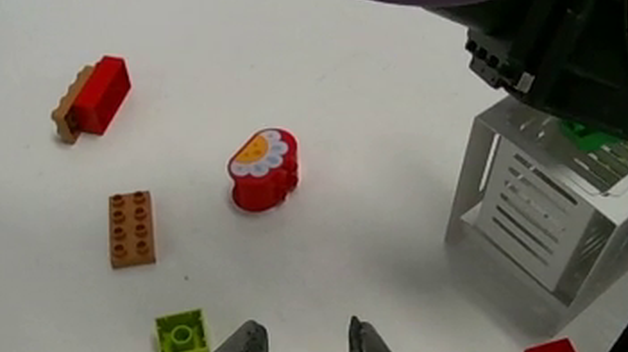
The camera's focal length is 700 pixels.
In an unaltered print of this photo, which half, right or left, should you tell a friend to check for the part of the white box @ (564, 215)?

Right

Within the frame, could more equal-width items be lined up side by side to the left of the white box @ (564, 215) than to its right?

Yes

